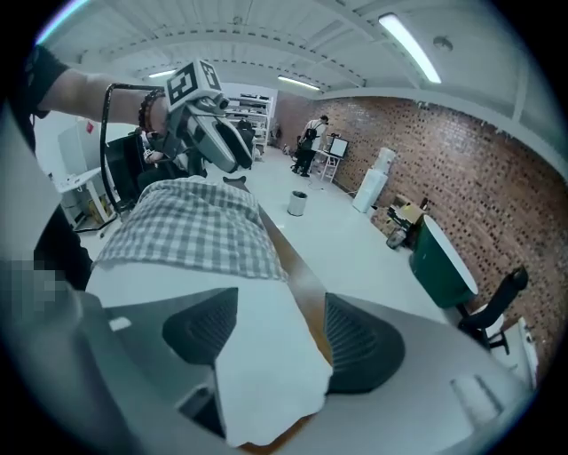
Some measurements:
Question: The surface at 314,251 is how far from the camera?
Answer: Around 1.45 m.

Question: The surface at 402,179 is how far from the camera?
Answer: Around 1.96 m.

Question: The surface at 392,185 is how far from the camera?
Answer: Around 2.16 m.

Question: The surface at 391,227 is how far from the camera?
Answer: Around 1.92 m.

